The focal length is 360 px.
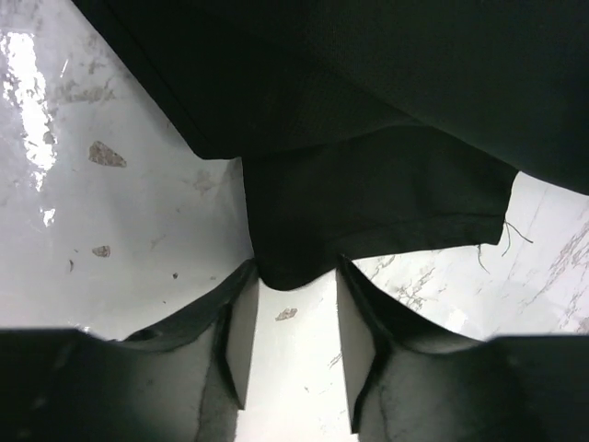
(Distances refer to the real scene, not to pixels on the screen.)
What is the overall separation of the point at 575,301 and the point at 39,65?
1.315 ft

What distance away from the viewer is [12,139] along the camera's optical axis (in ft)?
0.324

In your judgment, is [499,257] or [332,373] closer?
[332,373]

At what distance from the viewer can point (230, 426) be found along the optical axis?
91mm

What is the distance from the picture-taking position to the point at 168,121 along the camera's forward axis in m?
0.114

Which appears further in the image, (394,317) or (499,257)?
(499,257)

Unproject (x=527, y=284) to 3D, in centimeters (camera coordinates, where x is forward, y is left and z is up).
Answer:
(26.4, -16.9, -4.6)

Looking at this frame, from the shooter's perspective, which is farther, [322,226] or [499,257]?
[499,257]

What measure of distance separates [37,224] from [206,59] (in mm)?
72

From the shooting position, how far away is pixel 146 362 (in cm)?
4.4

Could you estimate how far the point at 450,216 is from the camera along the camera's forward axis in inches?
7.30

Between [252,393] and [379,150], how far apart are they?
0.137 metres

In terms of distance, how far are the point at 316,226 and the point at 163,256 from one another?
61 millimetres

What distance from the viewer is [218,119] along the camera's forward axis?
10.8 centimetres

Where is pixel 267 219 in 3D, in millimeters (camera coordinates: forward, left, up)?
(139, 12, 1)

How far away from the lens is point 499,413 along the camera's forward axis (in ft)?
0.112

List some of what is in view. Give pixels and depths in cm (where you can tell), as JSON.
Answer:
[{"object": "black t-shirt", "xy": [368, 184], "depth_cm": 15.6}, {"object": "loose thread", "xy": [508, 235]}]

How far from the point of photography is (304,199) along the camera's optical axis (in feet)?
0.467
